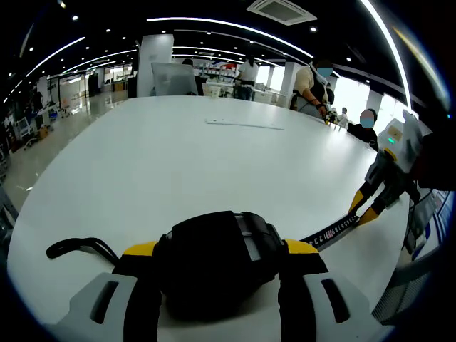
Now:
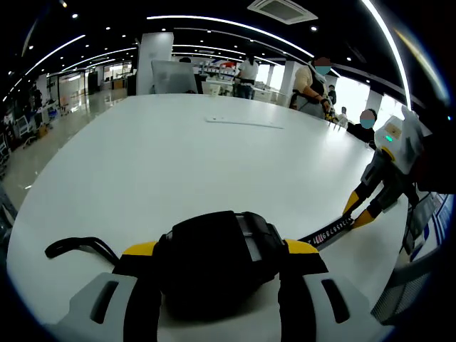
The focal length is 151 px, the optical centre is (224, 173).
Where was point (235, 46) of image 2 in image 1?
[235, 48]
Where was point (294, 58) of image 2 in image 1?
[294, 59]
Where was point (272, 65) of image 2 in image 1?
[272, 67]
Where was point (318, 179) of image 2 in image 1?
[319, 180]
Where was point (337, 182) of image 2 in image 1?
[338, 183]
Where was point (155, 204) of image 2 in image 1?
[156, 205]
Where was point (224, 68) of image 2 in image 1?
[225, 69]
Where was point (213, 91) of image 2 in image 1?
[213, 93]
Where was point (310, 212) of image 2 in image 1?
[310, 213]
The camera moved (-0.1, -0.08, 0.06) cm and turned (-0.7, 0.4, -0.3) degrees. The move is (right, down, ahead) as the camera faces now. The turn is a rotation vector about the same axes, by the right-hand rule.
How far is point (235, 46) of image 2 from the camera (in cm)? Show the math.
Same point in image 1: (235, 48)
Lens distortion: too large to triangulate
Depth: about 438.7 cm
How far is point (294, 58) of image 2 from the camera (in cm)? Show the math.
Same point in image 1: (294, 59)
Lens distortion: too large to triangulate
Depth: about 401.4 cm
